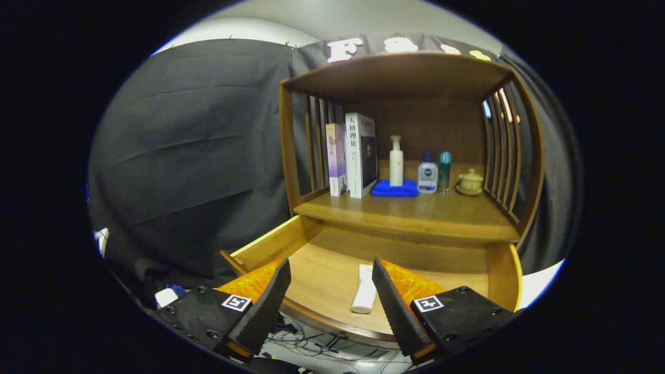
closest to lens, the spot at pixel (227, 116) or the spot at pixel (385, 109): spot at pixel (385, 109)
the spot at pixel (328, 303) depth estimate (millimetres): 248
camera-to-spot at pixel (393, 98) distance (millimetres): 504
distant one of the spot at pixel (462, 274), the spot at pixel (395, 206): spot at pixel (395, 206)
